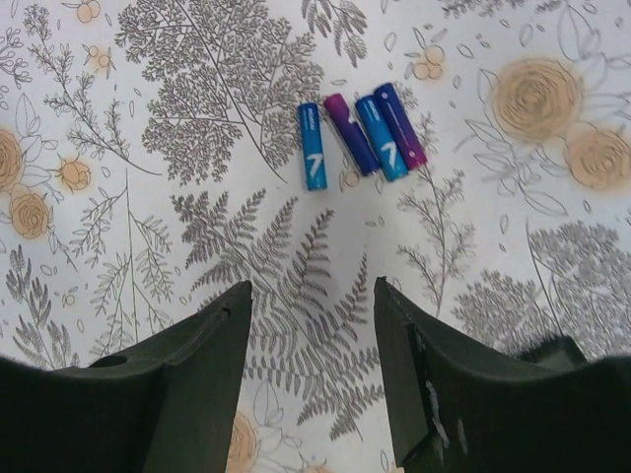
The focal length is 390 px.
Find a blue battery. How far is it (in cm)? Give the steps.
Position in the image: (380, 135)
Edge pixels: (361, 98), (398, 178)
Apparent size = √((398 - 361)² + (178 - 98)²) = 88 px
True size ≈ 4.2 cm
Distance from the camera = focal length · true size / apparent size = 390 · 4.2 / 88 = 18.6 cm
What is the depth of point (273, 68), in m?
0.20
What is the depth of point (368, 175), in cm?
19.5
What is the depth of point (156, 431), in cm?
6.2
